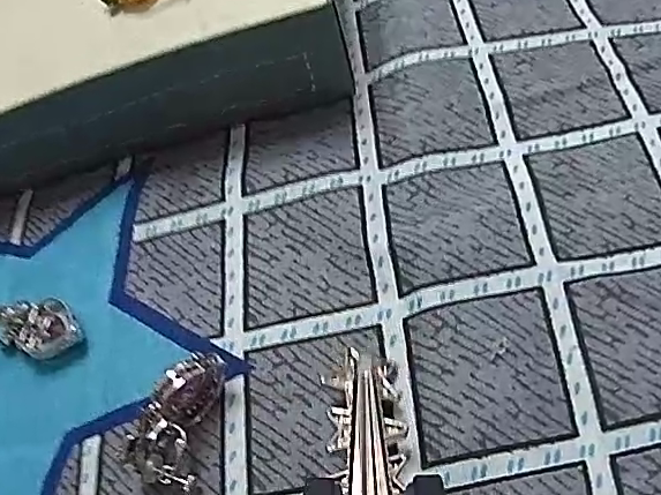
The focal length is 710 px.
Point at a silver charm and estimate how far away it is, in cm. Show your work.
Location: (189, 387)
Edges: (161, 489), (184, 361)
Size in the image = sqrt((184 - 161)^2 + (489 - 361)^2) = 130 px
Physical size: about 3.0 cm
Depth = focal length * physical size / size in the image = 710 * 3.0 / 130 = 16.4 cm
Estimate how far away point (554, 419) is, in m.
0.15
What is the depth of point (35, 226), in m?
0.21
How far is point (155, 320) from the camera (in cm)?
18.3
